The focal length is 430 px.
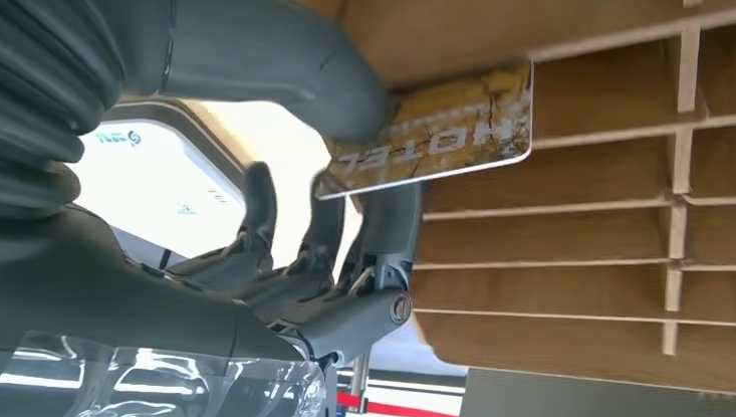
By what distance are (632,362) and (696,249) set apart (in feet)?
0.192

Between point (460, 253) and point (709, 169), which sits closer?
point (709, 169)

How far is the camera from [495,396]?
27.8cm

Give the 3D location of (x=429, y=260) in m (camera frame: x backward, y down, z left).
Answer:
(-0.178, 0.022, -0.025)

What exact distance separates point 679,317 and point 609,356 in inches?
1.37

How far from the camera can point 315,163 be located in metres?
0.318

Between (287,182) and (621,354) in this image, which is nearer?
(621,354)

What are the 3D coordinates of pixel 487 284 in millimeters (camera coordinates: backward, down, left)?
(-184, 33, -51)

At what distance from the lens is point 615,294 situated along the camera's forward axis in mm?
159

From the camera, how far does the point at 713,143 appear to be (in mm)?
123

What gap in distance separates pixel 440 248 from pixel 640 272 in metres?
0.075

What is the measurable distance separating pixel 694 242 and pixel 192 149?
0.268 metres

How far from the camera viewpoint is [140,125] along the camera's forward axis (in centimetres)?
26.3

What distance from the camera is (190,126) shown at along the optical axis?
11.05 inches

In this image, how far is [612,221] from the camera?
0.494 ft

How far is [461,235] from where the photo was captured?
0.177m

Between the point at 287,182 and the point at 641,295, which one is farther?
the point at 287,182
